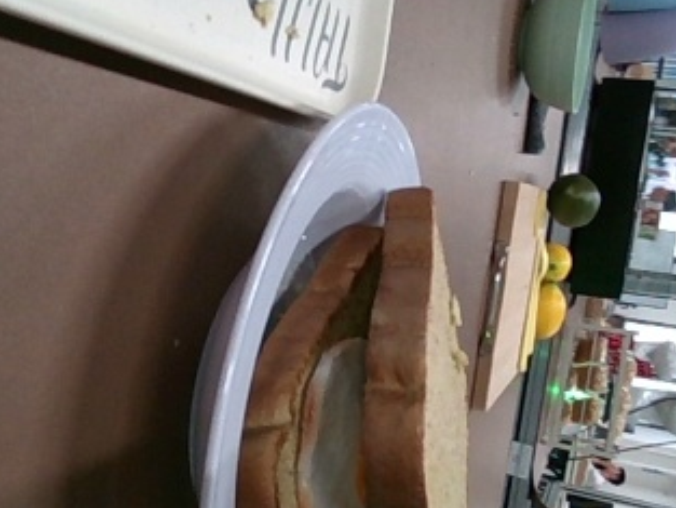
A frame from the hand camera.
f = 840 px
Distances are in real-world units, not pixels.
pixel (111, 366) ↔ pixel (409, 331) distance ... 9.6 centimeters
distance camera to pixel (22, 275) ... 18.3 centimeters
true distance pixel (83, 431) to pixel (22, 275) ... 5.0 centimeters
